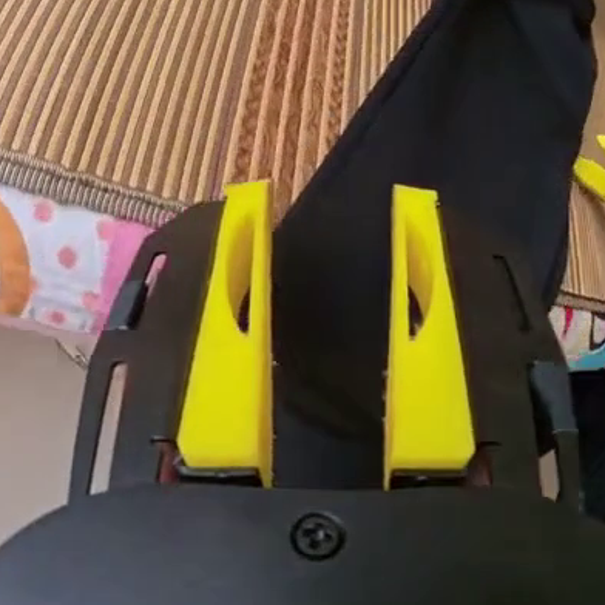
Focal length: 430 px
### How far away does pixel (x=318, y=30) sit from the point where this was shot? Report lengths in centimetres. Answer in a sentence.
Its depth is about 27.8 centimetres.

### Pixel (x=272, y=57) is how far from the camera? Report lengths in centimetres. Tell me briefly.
About 25.8 centimetres.

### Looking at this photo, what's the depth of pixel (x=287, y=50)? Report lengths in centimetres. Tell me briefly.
Roughly 26.4 centimetres from the viewpoint.

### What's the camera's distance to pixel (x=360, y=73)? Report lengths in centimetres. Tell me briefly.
29.6 centimetres or so.

